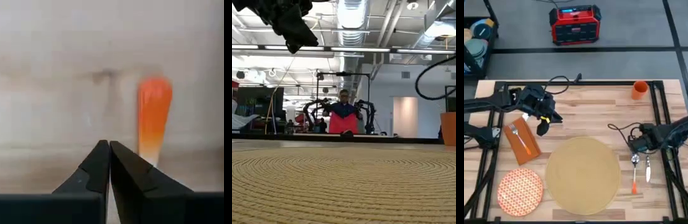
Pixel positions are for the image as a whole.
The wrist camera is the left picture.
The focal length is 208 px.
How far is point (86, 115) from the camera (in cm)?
14.2
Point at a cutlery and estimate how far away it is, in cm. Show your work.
Position in the image: (154, 118)
Edge pixels: (137, 120), (166, 121)
Apparent size = sqrt((166 - 137)^2 + (121 - 120)^2) = 29 px
True size ≈ 2.0 cm
Depth = focal length * true size / apparent size = 208 * 2.0 / 29 = 14.3 cm
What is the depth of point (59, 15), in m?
0.134
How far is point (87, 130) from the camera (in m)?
0.143
